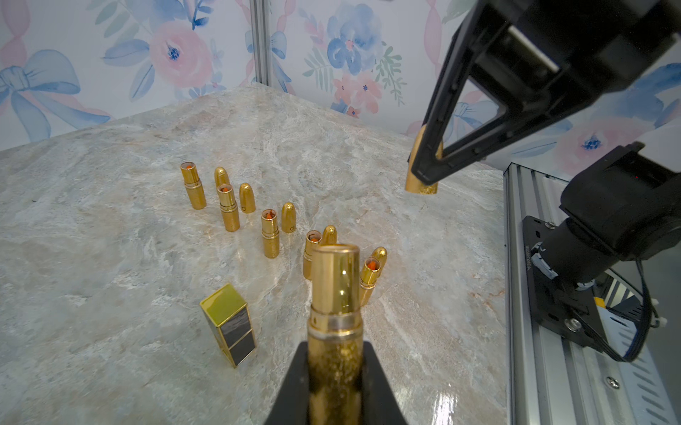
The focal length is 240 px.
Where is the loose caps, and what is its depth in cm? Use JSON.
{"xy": [288, 219], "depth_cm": 30.7}
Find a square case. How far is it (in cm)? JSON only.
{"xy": [228, 323], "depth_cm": 16.0}
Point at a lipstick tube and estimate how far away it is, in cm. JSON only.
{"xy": [335, 294], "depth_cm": 7.4}
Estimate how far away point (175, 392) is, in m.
0.187
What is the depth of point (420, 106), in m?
0.581
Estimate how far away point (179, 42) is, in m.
0.523
